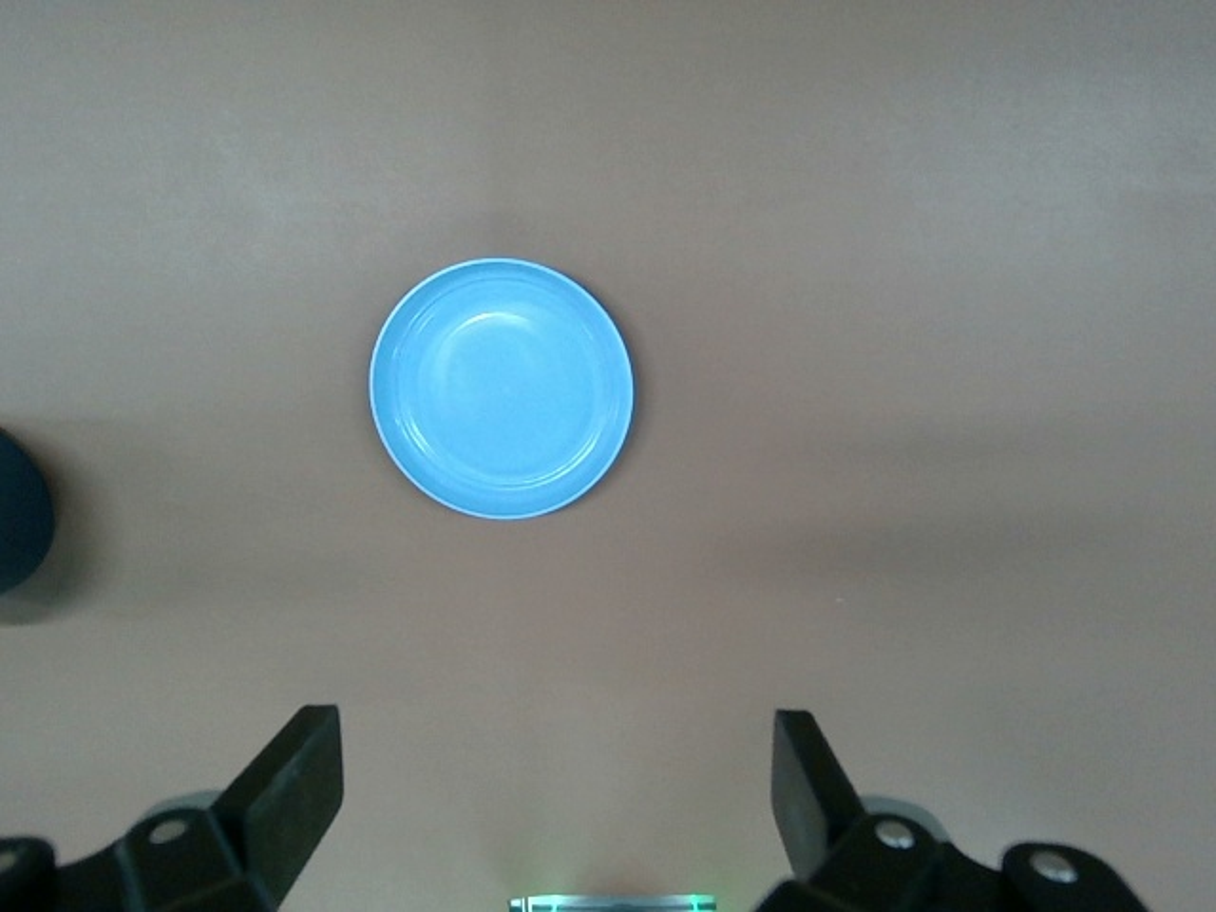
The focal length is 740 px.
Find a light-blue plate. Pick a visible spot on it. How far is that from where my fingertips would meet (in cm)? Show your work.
Where the fingertips would meet: at (564, 726), depth: about 16.4 cm
Light-blue plate: at (500, 361), depth: about 56.4 cm
Forward = object depth - fingertip depth = 56.4 - 16.4 = 40.0 cm
Right of the fingertips: about -7.5 cm
Down from the fingertips: about -13.4 cm
Total distance = sqrt(forward^2 + right^2 + down^2) = sqrt(40.0^2 + (-7.5)^2 + (-13.4)^2) = 42.8 cm
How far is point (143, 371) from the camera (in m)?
0.578
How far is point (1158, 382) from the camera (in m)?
0.571
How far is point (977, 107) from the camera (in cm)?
52.7
